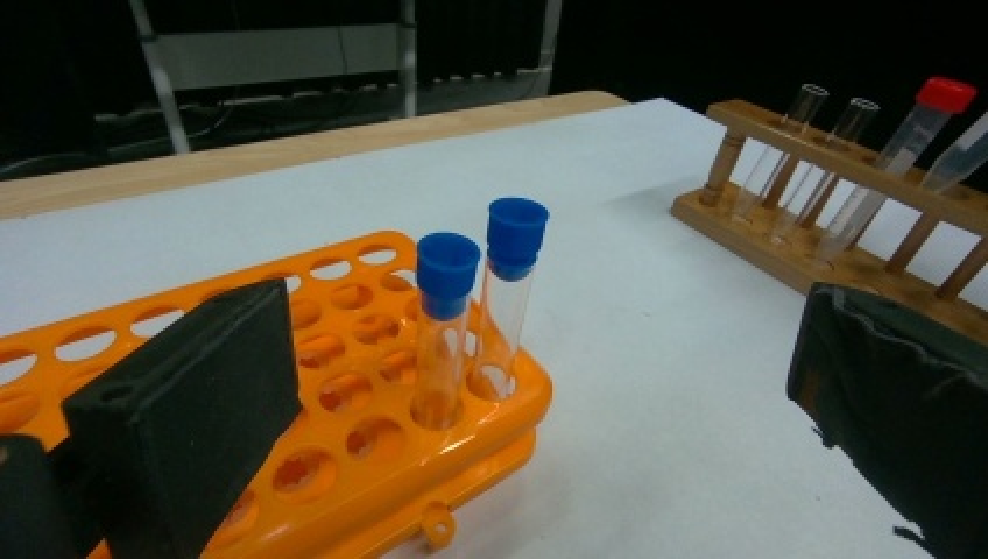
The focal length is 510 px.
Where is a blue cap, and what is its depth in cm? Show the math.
Pixel: (448, 250)
Edge pixels: (448, 234), (448, 317)
Span in pixels = 317 - 234 = 83 px
Actual span ≈ 2.2 cm
Depth = focal length · actual span / span in pixels = 510 · 2.2 / 83 = 13.5 cm
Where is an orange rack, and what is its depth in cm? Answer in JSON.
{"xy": [364, 478], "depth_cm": 14.8}
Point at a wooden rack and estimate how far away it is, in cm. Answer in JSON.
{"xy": [858, 271], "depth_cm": 32.7}
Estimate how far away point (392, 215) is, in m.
0.348
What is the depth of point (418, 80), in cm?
228.5
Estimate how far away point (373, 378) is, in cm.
17.7
